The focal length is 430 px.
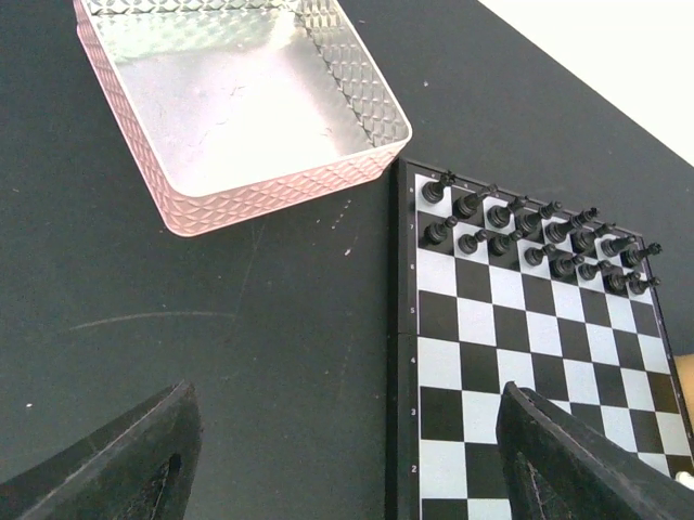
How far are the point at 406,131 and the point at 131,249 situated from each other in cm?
19.4

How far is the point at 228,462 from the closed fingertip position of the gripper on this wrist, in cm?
16.1

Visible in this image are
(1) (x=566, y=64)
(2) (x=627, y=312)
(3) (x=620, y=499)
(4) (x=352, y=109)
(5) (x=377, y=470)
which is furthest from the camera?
(1) (x=566, y=64)

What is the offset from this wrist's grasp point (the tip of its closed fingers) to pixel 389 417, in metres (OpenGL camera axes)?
(0.024, -0.063, -0.166)

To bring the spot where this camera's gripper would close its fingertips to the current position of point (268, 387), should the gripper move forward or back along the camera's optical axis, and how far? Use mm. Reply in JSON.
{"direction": "forward", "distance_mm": 150}

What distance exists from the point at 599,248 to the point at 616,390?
0.421 ft

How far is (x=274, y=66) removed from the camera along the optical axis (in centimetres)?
34.0

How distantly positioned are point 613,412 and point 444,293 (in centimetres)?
16.4

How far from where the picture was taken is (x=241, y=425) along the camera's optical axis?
0.233m

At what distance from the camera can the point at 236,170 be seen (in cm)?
28.7

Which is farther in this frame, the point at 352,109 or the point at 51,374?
the point at 352,109

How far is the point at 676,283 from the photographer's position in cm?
44.0

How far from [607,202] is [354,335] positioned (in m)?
0.337

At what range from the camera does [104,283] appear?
0.233 m

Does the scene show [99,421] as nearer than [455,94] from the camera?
Yes

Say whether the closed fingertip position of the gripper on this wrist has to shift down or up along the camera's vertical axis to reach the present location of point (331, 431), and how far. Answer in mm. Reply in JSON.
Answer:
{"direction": "down", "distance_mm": 67}

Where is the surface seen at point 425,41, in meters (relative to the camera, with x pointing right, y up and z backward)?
(0.077, 0.224, -0.427)

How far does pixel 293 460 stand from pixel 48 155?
227mm

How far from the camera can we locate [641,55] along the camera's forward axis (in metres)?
0.501

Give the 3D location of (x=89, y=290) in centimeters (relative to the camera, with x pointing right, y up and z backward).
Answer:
(-14.1, -1.5, -22.8)

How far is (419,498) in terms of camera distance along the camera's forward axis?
0.240 m

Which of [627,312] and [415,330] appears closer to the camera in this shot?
[415,330]

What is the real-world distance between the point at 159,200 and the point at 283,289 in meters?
0.090

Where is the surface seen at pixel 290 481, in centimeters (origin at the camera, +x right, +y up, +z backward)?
(-3.3, -12.0, -23.2)

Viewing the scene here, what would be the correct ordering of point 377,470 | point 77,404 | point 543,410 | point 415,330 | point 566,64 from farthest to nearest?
point 566,64
point 415,330
point 377,470
point 77,404
point 543,410

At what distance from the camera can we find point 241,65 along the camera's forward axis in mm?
327

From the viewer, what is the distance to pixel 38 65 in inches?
10.44
